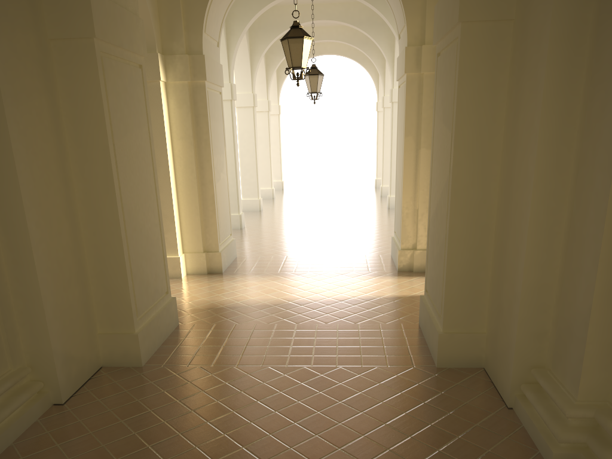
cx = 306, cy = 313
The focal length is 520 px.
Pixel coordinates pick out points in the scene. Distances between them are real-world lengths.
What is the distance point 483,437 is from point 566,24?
11.2 ft

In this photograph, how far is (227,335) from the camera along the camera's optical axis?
7240 mm

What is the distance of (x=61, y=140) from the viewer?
5.45 m

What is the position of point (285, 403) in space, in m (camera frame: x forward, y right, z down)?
(5.37, -0.21, 0.92)

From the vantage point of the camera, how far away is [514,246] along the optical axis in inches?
194

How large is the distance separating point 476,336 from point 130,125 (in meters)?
4.68

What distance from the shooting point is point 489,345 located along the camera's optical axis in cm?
580

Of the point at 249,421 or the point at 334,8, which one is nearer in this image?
the point at 249,421

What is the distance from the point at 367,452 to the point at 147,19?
8079mm

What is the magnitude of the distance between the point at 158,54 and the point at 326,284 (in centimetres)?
491

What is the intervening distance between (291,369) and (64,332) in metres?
2.49

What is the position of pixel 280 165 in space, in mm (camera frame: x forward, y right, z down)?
(26076, -1266, -7361)

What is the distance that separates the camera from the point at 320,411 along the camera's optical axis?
204 inches

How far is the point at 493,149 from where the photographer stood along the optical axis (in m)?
5.32

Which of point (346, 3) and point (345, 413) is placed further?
point (346, 3)

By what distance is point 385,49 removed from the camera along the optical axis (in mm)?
17228

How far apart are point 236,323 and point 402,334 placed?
241 centimetres

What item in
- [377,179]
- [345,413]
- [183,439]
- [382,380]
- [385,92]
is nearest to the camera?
[183,439]

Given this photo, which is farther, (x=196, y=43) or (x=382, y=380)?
(x=196, y=43)

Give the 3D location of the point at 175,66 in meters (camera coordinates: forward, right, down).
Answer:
(9.30, -2.32, -4.39)

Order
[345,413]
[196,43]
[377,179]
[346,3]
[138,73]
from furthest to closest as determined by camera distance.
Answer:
[377,179], [346,3], [196,43], [138,73], [345,413]

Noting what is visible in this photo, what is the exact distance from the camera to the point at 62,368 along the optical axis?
5.45 metres

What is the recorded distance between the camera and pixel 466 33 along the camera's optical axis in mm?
4995
